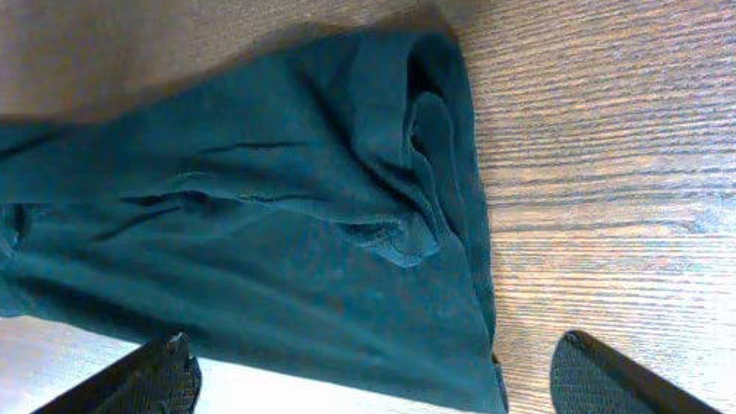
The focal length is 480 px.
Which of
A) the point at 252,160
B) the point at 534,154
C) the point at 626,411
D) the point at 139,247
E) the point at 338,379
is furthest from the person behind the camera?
the point at 139,247

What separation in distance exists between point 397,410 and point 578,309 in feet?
0.375

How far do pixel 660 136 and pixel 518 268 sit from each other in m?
0.072

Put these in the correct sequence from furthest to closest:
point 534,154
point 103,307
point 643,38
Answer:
1. point 103,307
2. point 534,154
3. point 643,38

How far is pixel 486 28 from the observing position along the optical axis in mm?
171

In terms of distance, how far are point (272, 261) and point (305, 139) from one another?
77 millimetres

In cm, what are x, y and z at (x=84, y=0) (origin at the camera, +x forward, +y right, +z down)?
(27.3, -16.7, -12.2)

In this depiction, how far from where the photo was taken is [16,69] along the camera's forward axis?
1.076 ft

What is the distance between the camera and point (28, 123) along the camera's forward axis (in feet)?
1.120

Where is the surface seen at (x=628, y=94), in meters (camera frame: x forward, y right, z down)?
(0.157, 0.088, -0.038)

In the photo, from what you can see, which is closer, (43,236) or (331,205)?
(331,205)

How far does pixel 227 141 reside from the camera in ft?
0.766

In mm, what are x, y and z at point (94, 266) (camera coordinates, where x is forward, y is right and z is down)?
(332, -190, 41)

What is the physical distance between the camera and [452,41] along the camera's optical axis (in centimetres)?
17.9

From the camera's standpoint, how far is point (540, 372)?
0.205 meters

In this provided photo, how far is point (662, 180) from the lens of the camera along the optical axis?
0.160 meters

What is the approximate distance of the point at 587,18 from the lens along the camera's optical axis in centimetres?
15.5

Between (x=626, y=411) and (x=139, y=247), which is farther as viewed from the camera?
(x=139, y=247)

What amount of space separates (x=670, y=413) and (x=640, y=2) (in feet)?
0.440

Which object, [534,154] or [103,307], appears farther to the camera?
[103,307]

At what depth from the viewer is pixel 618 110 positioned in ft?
0.524

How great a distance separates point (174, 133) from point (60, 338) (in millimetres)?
280

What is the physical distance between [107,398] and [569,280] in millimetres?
166
